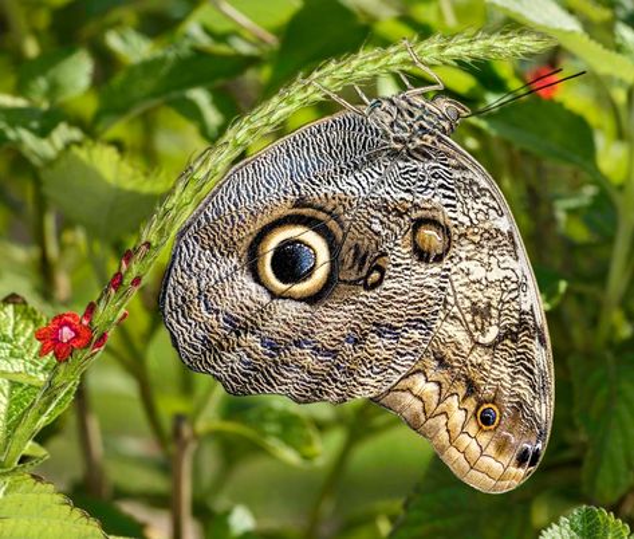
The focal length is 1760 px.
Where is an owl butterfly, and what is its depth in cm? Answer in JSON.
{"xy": [374, 286], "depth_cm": 34.9}
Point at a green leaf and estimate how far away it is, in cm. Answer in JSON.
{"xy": [164, 81], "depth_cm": 41.4}
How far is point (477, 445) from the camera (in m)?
0.342
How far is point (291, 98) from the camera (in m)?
0.298
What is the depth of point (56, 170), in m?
0.390
